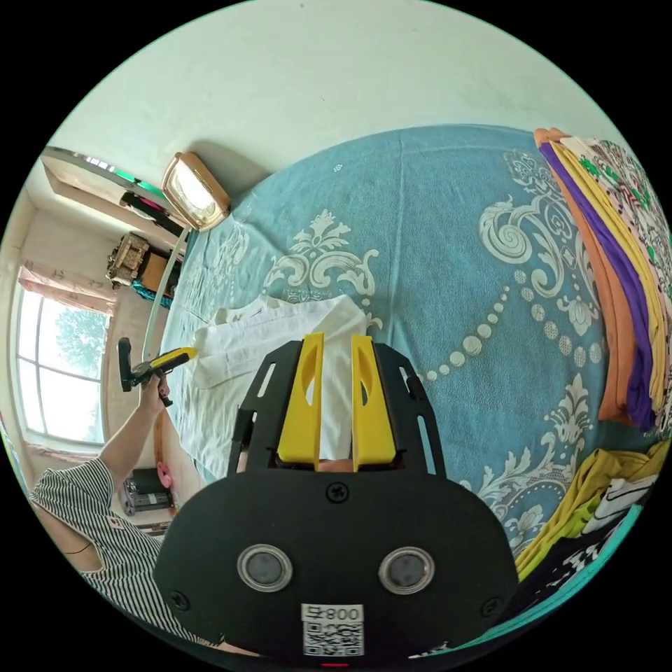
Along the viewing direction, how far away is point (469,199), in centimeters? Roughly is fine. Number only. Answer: 21
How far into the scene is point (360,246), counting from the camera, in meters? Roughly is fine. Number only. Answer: 0.30
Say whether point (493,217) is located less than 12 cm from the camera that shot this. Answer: No.
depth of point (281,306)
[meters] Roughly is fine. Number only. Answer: 0.36
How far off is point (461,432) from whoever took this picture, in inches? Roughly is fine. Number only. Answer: 7
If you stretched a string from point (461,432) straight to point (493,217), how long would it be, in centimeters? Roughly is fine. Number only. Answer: 29
